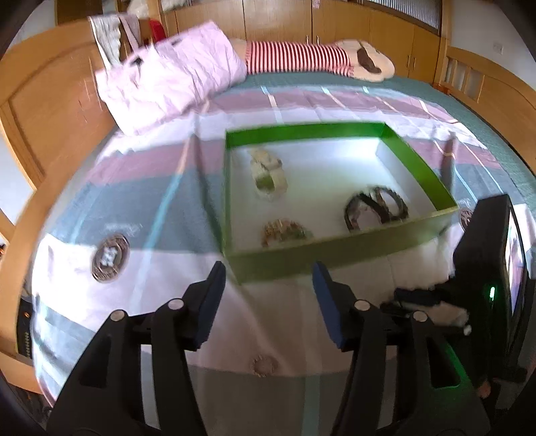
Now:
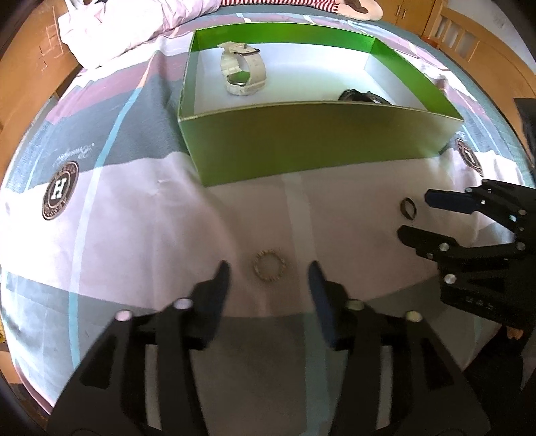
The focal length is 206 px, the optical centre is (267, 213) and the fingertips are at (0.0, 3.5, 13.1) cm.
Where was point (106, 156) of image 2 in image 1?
[155, 242]
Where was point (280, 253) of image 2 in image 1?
[292, 341]
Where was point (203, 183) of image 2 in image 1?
[238, 281]
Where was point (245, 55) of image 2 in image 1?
[270, 171]
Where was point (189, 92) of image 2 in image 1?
[227, 210]
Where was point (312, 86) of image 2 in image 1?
[327, 186]
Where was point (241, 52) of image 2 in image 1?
[267, 167]
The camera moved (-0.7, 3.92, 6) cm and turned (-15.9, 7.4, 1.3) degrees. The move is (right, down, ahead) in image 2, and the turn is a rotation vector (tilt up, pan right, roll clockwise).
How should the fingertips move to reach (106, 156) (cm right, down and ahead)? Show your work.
In image 1: (155, 242)
Lens distortion: too large to triangulate
Depth ≈ 16.9 cm
Right of the camera ≈ -17.7 cm
Down from the camera ≈ -6.3 cm
Offset = (right, down, depth) − fingertips = (-17.7, -6.3, 16.9) − (0.0, 3.5, 13.1) = (-17.7, -9.8, 3.8) cm
Would the fingertips close on that exact spot? no
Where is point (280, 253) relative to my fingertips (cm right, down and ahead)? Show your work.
In image 1: (292, 341)
Lens distortion: too large to triangulate
Depth ≈ 14.0 cm
Right of the camera = (x − centre x) × depth ÷ focal length = (280 − 267) × 14.0 ÷ 206 = 0.9 cm
Down from the camera = (y − centre y) × depth ÷ focal length = (253 − 213) × 14.0 ÷ 206 = 2.7 cm
Offset = (right, down, depth) − fingertips = (0.9, 2.7, 14.0) − (0.0, 3.5, 13.1) = (0.9, -0.8, 0.9) cm
Would the fingertips close on that exact spot? maybe
